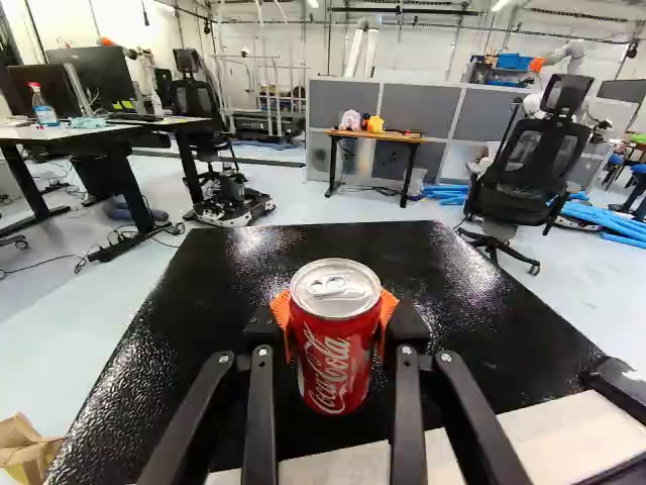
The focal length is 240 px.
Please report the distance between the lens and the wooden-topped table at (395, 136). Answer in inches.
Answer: 91.4 inches from the camera.
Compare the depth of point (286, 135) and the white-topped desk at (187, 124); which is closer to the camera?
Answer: Going with the white-topped desk at (187, 124).
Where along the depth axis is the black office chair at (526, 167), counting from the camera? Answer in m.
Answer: Somewhere near 1.406 meters.
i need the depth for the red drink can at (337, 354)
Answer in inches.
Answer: Roughly 5.4 inches.
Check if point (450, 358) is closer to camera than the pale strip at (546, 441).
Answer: yes
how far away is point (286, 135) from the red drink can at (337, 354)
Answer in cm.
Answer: 598.1 centimeters or so.
